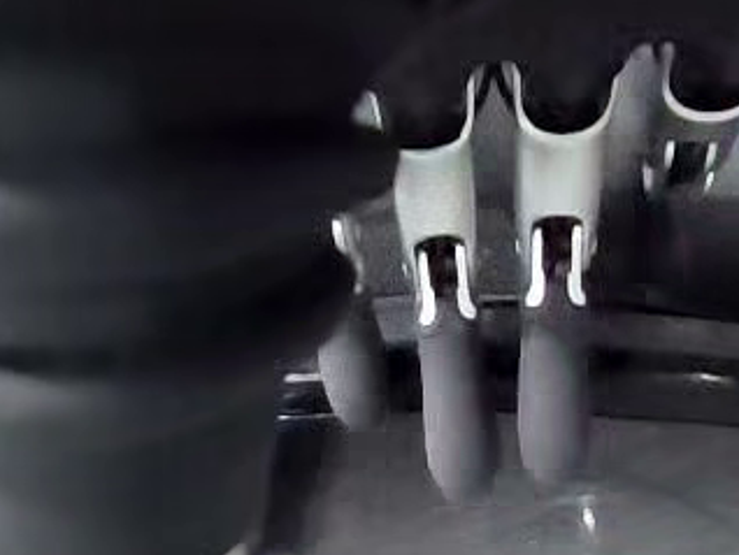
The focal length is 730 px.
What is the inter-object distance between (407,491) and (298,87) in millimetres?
154

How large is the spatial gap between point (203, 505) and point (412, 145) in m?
0.071

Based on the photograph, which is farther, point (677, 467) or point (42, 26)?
point (677, 467)

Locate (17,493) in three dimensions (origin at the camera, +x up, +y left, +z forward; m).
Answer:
(-0.019, 0.030, 0.063)

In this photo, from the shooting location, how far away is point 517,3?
82mm

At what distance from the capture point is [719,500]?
168 mm

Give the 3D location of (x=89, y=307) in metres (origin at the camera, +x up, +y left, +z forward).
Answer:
(-0.003, 0.021, 0.058)

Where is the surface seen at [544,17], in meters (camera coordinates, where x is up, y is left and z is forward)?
(0.028, -0.020, 0.086)

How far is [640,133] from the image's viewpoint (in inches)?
5.75

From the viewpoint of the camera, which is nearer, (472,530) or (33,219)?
(33,219)

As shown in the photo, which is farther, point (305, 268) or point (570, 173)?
point (570, 173)

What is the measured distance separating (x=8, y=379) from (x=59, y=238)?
13 millimetres

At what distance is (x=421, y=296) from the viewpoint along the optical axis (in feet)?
0.454

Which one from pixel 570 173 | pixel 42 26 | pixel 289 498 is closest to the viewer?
pixel 42 26

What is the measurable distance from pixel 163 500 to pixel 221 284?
0.87 inches

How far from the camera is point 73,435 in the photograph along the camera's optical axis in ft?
0.202

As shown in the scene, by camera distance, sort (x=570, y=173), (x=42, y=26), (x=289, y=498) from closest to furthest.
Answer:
(x=42, y=26) < (x=570, y=173) < (x=289, y=498)

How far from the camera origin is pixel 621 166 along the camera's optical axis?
0.154m

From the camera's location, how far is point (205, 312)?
63 mm

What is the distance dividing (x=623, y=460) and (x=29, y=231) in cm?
13.9

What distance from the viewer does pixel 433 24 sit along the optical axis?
7.4 cm

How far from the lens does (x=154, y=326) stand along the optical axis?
0.061 meters
